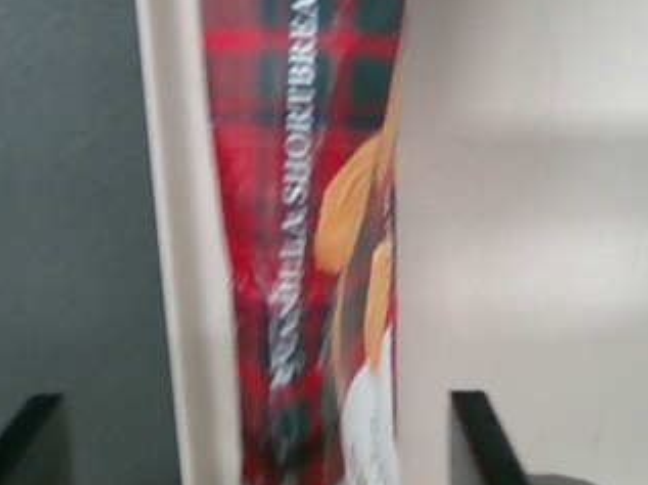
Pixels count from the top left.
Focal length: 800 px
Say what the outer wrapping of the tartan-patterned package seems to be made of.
It seems to be made of shiny plastic film.
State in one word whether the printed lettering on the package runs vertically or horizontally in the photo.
Vertically
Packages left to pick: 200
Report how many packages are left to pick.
There are 200 packages left to pick.
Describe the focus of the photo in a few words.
Soft and somewhat blurry
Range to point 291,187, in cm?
14.2
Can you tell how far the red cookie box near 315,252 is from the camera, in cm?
14.6
